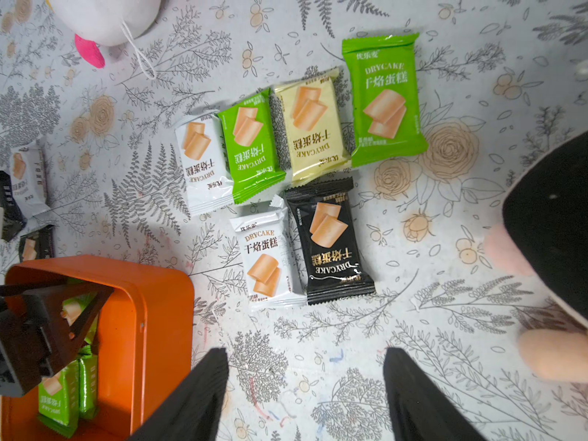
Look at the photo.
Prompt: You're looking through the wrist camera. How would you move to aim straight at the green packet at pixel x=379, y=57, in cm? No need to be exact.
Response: right by 5; up by 11

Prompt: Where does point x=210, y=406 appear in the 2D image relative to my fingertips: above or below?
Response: Below

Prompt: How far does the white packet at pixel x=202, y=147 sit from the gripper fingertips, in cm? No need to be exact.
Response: 19

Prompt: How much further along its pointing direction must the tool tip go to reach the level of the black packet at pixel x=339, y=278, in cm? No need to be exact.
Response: 9

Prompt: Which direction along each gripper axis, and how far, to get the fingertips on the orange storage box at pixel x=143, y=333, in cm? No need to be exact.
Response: left by 13; down by 7; forward by 7

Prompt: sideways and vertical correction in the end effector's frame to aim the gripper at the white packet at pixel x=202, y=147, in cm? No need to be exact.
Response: left by 10; up by 4

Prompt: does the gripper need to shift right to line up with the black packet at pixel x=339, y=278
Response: Yes

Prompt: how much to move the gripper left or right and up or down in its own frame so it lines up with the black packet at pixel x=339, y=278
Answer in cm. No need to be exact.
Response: right by 2; down by 3

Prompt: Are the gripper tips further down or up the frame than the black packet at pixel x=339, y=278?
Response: Down

